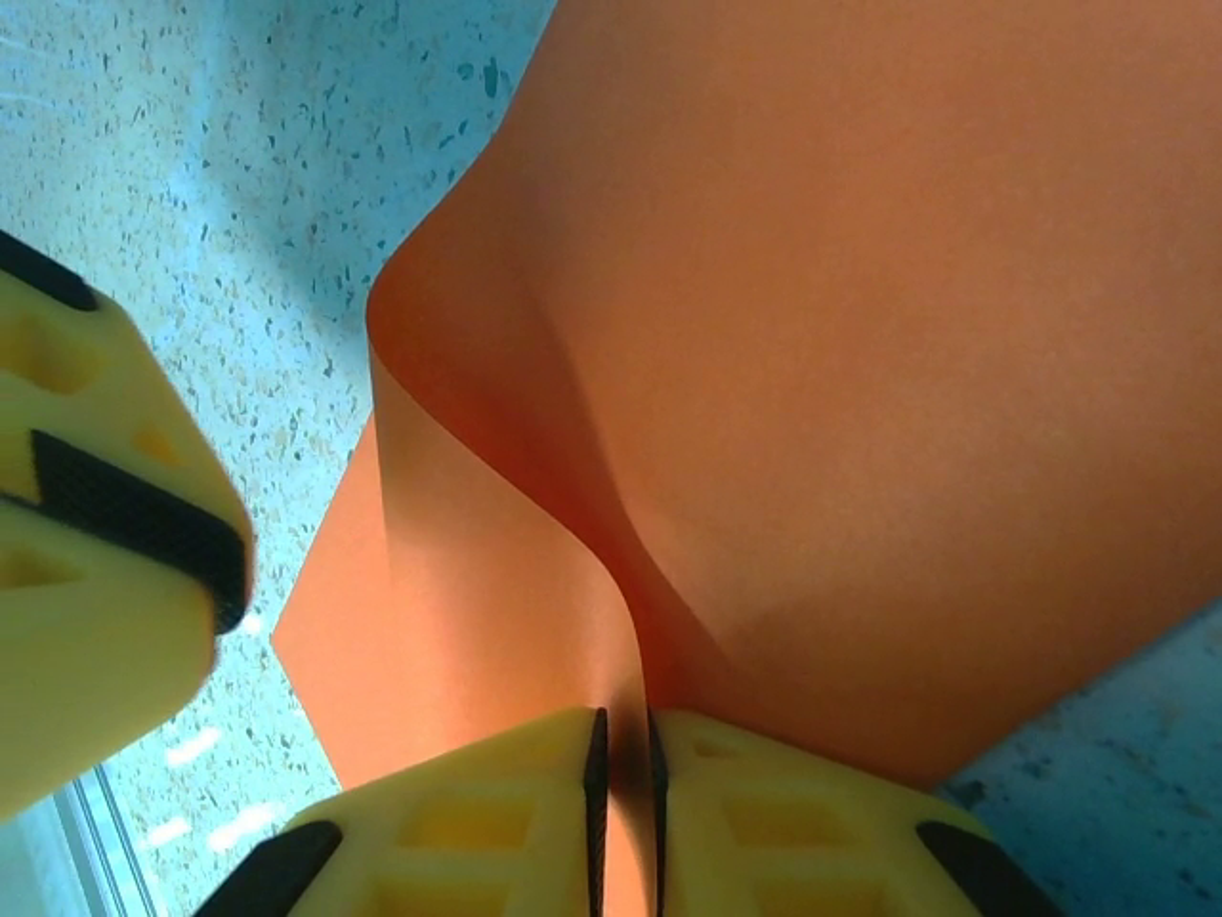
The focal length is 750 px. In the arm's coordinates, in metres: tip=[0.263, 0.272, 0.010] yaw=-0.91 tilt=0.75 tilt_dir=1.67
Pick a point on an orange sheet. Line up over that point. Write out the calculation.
Orange sheet: pixel (799, 348)
Spot straight below the gripper: (629, 741)
Gap right in the picture ≈ 0.020 m
Gap up in the picture ≈ 0.047 m
Picture right, in the arm's axes = (cos(yaw), sin(yaw)) = (cos(-0.91), sin(-0.91)) = (0.614, -0.790)
Picture up, in the arm's axes = (-sin(yaw), cos(yaw)) = (0.790, 0.614)
Move = gap right × picture right + gap up × picture up = 0.020 × (0.614, -0.790) + 0.047 × (0.790, 0.614) = (0.049, 0.013) m
Target = tip + move = (0.263, 0.272) + (0.049, 0.013) = (0.312, 0.285) m
Distance to move = √(0.049² + 0.013²) = 0.051 m
Already lined up (within 0.02 m)? 0.051 ≥ 0.02, so no
